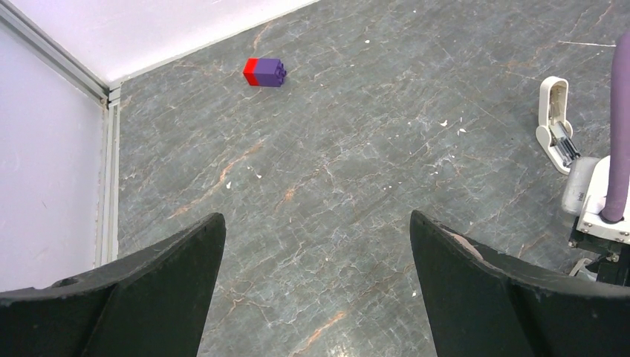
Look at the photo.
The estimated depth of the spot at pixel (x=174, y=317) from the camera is 0.096 m.
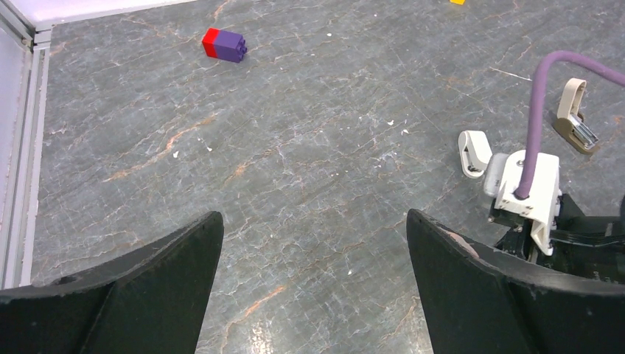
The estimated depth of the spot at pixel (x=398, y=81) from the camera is 0.508 m.
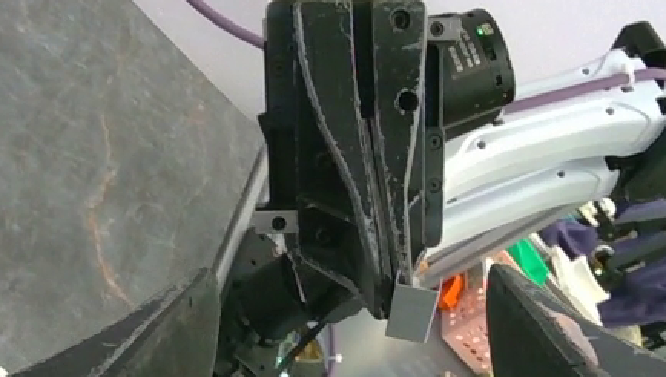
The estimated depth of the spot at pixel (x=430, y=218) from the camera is 0.272 m.
